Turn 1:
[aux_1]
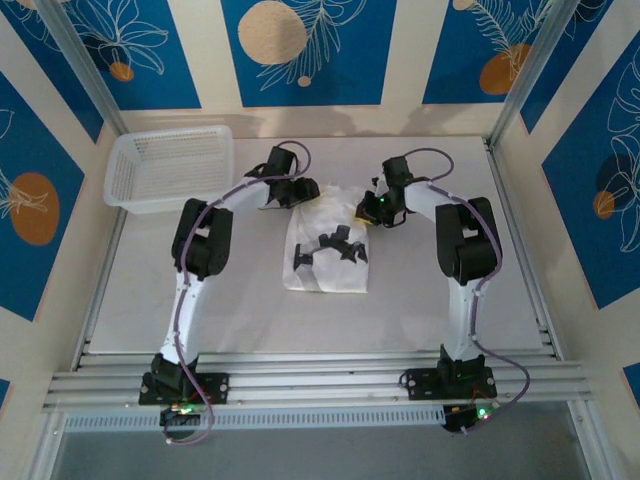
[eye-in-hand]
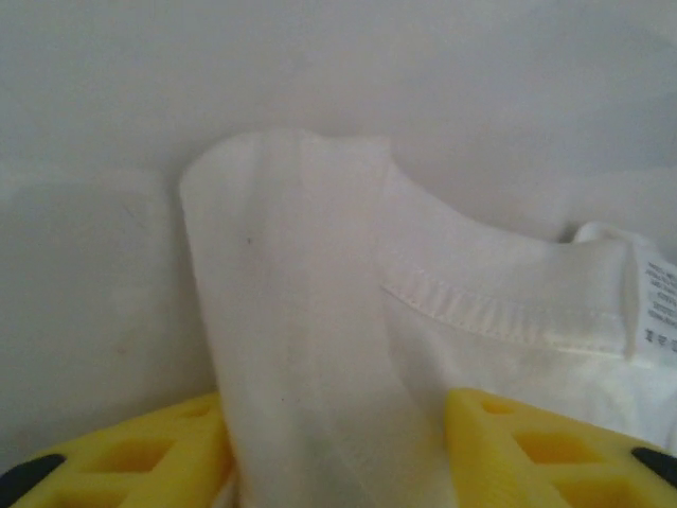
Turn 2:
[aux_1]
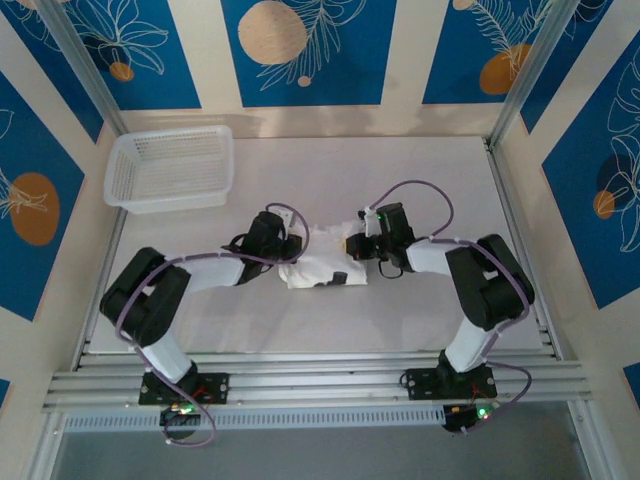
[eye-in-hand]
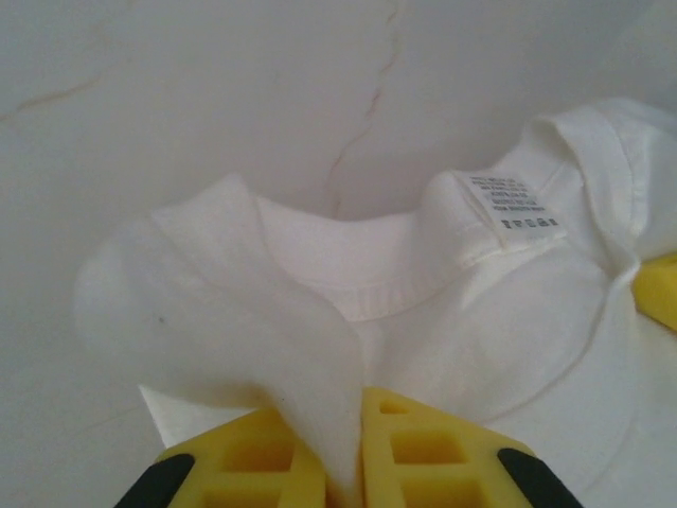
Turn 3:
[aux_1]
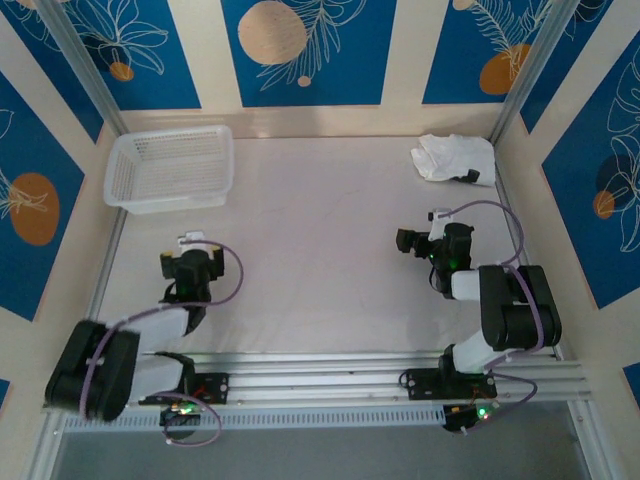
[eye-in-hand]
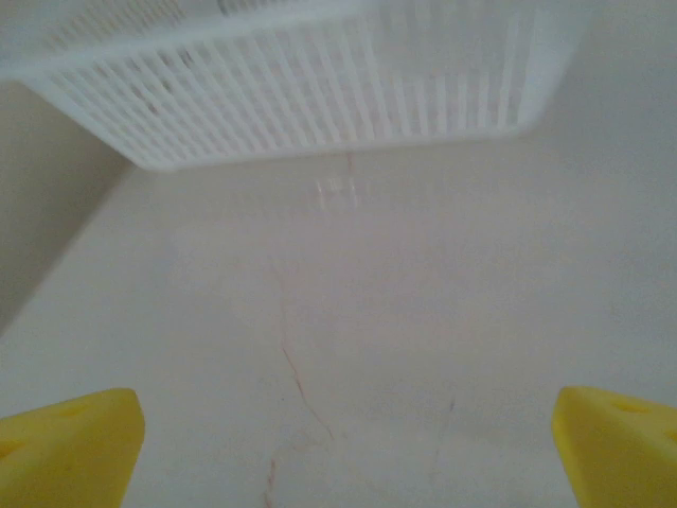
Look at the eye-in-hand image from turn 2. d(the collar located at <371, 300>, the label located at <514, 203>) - 0.055 meters
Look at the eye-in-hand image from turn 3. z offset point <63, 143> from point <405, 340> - 0.141 meters
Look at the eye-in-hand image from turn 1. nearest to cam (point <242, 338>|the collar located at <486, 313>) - point <242, 338>
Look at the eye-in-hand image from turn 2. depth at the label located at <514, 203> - 0.125 meters
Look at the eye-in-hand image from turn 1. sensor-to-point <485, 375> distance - 0.105 meters
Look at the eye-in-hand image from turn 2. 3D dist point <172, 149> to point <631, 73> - 0.282 meters
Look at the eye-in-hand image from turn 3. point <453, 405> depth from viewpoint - 0.160 meters
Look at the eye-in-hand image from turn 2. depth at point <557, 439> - 0.133 meters
